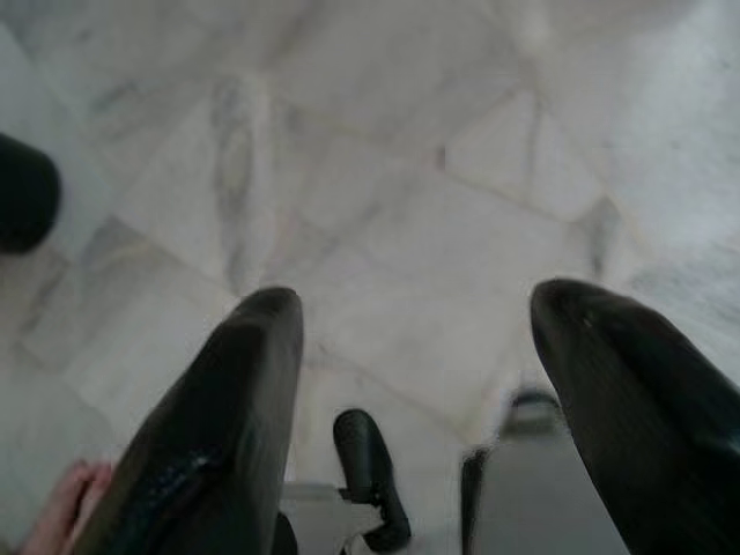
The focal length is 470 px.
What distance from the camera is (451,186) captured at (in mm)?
680

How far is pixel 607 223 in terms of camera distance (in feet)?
1.998

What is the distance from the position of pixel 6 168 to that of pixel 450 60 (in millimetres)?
783

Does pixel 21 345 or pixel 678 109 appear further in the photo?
pixel 21 345

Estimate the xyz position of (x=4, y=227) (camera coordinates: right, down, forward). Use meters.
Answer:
(-0.668, -0.090, 0.847)

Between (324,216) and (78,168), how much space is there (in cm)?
55.4

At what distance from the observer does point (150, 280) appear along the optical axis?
84.5 cm

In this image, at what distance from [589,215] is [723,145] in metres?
0.175

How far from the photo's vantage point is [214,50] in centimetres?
85.6

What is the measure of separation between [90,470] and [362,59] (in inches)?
33.91

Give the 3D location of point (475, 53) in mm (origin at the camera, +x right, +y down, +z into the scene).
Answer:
(158, -335, 699)

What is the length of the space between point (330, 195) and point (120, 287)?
0.444 metres

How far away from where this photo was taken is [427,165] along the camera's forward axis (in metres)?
0.697

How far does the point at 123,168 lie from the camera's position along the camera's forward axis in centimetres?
88.8

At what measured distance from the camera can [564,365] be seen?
0.084 meters

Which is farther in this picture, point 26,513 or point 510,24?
point 26,513

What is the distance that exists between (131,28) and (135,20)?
0.018m

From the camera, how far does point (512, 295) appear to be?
63.4 centimetres

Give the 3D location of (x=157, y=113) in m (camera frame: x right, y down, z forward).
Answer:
(-0.401, -0.306, 0.875)

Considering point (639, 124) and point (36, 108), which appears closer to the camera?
point (639, 124)

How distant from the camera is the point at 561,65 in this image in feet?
2.147
